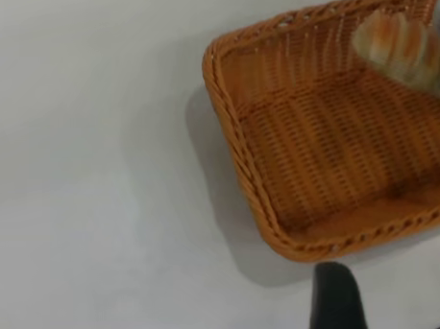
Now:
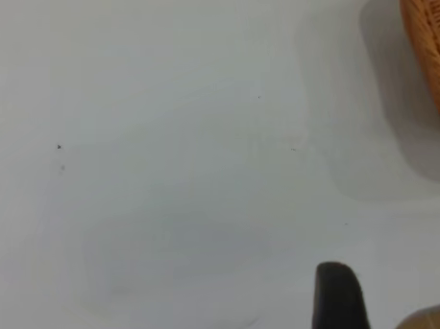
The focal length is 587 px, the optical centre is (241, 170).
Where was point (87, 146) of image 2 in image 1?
out of view
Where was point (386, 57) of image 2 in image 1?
[212, 150]
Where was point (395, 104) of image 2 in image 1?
[223, 204]
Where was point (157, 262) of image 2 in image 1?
out of view
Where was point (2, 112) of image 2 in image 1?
out of view
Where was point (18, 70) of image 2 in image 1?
out of view
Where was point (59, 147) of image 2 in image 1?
out of view
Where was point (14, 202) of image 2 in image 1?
out of view
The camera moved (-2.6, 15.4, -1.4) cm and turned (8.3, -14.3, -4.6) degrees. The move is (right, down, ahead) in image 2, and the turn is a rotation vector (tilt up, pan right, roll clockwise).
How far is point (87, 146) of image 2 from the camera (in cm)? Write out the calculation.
Same point in image 1: out of view, so can't triangulate
Depth by eye: about 46.0 cm
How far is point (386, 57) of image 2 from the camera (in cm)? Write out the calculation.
Same point in image 1: (212, 150)
Lens distortion: small
With the camera's turn undone = (212, 150) rotated by (-8.3, 14.3, 4.6) degrees = (359, 240)
Disparity in y = 240 - 57 = 183 px
Pixels from centre = 240 - 170 = 70 px
Depth = (focal length * move down - pixels from centre * move ahead) / disparity = (587 * 15.4 - 70 * (-1.4)) / 183 = (9039.8 - (-98)) / 183 = 9137.8 / 183 = 49.9 cm
